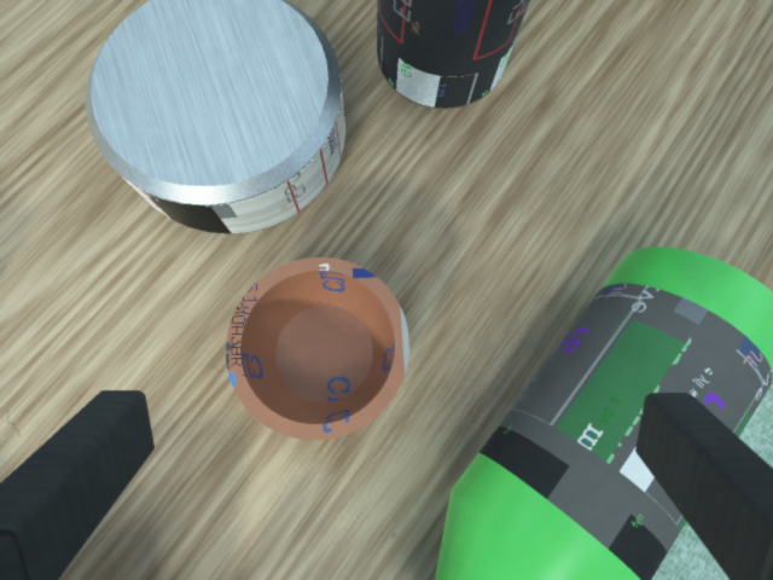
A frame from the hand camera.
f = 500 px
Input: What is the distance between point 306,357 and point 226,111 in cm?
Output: About 9 cm
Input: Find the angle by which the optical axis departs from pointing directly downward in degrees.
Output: About 14 degrees
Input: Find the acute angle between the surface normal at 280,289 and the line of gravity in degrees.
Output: About 82 degrees
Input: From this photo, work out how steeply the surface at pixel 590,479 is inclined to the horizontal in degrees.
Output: About 16 degrees
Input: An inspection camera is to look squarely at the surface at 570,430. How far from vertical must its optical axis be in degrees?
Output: About 37 degrees
